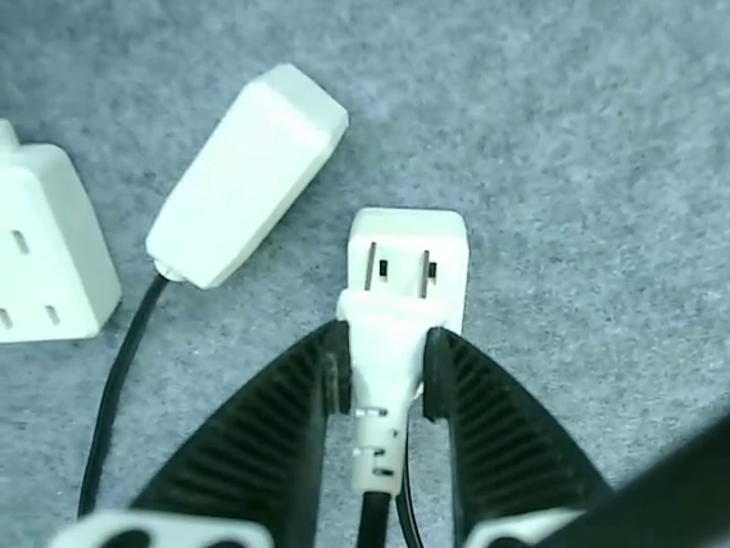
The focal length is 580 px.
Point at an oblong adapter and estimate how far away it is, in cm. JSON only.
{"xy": [245, 177], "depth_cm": 12.0}
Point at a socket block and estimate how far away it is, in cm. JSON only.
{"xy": [408, 239], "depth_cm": 14.1}
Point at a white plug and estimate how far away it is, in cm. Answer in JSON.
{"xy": [382, 386], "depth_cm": 13.0}
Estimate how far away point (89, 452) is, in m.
0.197
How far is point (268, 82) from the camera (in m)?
0.116
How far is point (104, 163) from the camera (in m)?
0.149
